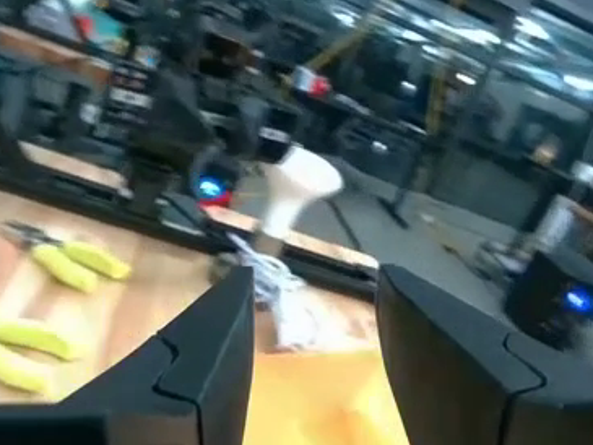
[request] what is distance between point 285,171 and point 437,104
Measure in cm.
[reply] approx. 444.6 centimetres
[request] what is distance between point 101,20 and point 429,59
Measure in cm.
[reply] approx. 332.8 centimetres
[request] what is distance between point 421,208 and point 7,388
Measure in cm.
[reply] approx. 493.8 centimetres
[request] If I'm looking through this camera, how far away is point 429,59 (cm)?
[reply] approx. 453.4 centimetres
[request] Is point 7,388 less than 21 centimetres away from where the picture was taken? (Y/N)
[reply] N
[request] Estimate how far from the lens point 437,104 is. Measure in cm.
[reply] approx. 470.8 centimetres
